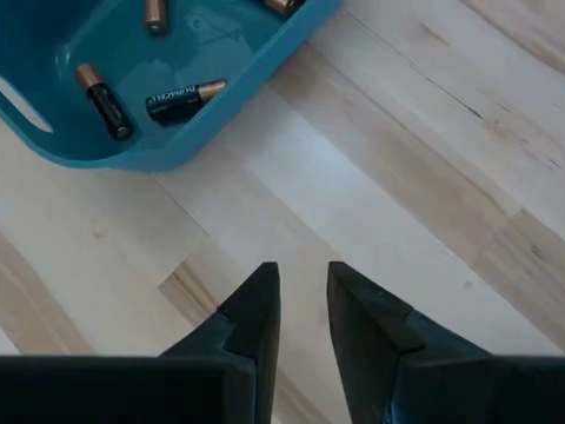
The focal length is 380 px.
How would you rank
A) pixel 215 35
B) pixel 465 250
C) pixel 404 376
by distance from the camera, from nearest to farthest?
pixel 404 376
pixel 465 250
pixel 215 35

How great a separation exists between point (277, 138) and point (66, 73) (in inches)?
5.59

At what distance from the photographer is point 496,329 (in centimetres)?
20.5

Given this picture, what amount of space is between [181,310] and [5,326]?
0.114 meters

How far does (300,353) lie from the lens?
0.210 m

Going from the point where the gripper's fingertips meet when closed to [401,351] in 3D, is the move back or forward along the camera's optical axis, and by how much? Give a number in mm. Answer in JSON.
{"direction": "back", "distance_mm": 46}

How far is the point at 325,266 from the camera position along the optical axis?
0.215m

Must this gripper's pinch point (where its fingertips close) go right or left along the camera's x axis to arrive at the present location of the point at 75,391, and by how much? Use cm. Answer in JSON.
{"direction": "left", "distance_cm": 2.4}

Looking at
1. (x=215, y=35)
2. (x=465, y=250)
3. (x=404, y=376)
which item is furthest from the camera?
(x=215, y=35)

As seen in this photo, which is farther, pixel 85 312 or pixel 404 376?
pixel 85 312

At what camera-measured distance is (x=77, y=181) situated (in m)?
0.233

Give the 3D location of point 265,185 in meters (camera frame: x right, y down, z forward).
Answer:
(-0.010, -0.015, 0.224)

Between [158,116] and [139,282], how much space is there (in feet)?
0.324

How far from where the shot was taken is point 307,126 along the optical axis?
8.90 inches

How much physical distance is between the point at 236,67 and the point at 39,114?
11.0 centimetres

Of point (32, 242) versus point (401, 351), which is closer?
point (401, 351)

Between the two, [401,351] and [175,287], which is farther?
[175,287]

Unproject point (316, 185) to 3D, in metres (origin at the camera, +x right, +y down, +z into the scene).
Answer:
(0.019, -0.015, 0.221)

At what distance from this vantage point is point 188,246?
8.76 inches

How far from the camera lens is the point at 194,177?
0.746ft

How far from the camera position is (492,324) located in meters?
0.205

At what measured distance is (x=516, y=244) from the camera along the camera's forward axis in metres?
0.209

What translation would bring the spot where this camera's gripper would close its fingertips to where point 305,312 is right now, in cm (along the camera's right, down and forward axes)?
(0.8, 3.6, 10.4)

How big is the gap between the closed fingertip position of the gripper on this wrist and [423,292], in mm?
125

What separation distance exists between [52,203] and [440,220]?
23.2 cm

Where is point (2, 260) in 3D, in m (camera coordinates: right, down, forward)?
(-0.177, 0.031, 0.231)

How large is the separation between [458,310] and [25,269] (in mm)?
255
